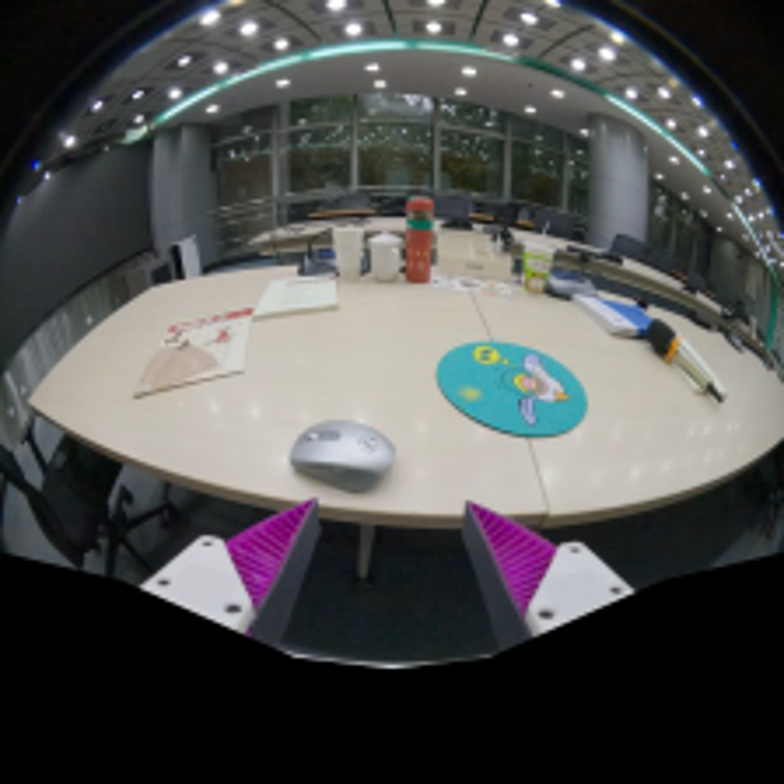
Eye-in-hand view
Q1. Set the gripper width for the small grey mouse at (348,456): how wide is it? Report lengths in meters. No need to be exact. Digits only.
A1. 0.05

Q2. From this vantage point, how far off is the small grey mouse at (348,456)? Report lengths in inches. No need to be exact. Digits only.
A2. 10

